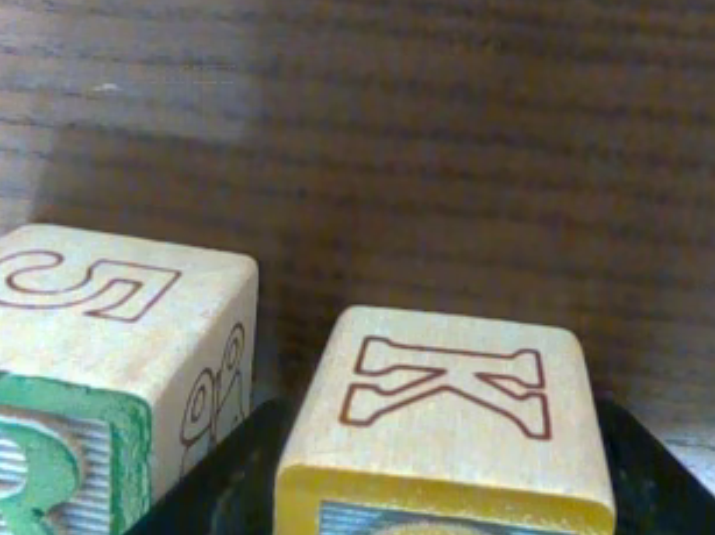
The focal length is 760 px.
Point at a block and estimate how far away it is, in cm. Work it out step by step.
Location: (443, 489)
Endpoints: (285, 451), (602, 451)
Size in the image = 602 - 285 = 317 px
True size ≈ 2.9 cm
Depth = focal length · true size / size in the image = 760 · 2.9 / 317 = 7.0 cm
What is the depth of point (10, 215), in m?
0.093
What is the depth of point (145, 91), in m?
0.087
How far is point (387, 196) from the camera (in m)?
0.089
